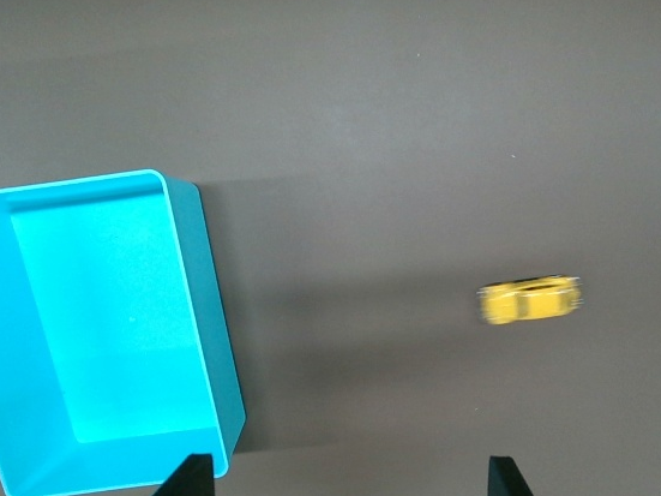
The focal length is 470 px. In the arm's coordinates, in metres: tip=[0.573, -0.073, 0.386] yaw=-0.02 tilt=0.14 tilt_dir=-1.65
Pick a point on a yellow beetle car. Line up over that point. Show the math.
Yellow beetle car: at (529, 299)
Spot straight below the gripper: (376, 264)
Offset right in the image: about 0.174 m
Offset up in the image: about -0.039 m
Image right, in the arm's axes = (cos(yaw), sin(yaw)) = (cos(-0.02), sin(-0.02)) = (1.000, -0.020)
Image up, in the arm's axes = (-sin(yaw), cos(yaw)) = (0.020, 1.000)
Move = offset right * image right + offset up * image up = 0.174 * (1.000, -0.020) + (-0.039) * (0.020, 1.000) = (0.173, -0.042) m
New position = tip + move = (0.573, -0.073) + (0.173, -0.042) = (0.746, -0.115) m
Distance to move = sqrt(0.173^2 + (-0.042)^2) = 0.178 m
Already lined up (within 0.02 m)? 0.178 >= 0.02, so no
